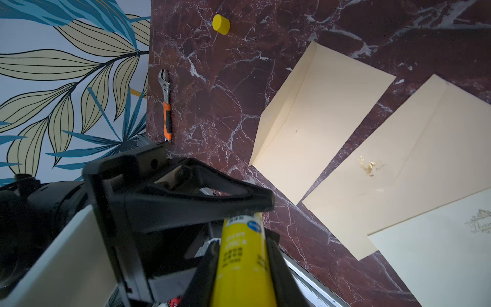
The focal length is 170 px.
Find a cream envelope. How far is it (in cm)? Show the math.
Pixel: (330, 92)
Opposite edges: (279, 90), (345, 141)
Apparent size = √((345 - 279)² + (141 - 90)²) = 83 px
Real size ≈ 12.8 cm
Depth = focal length · real size / apparent size = 170 · 12.8 / 83 = 26.2 cm
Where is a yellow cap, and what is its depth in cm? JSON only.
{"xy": [220, 21], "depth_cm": 32.1}
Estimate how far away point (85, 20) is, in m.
0.446
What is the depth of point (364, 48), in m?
0.221
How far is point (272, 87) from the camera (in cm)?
30.4
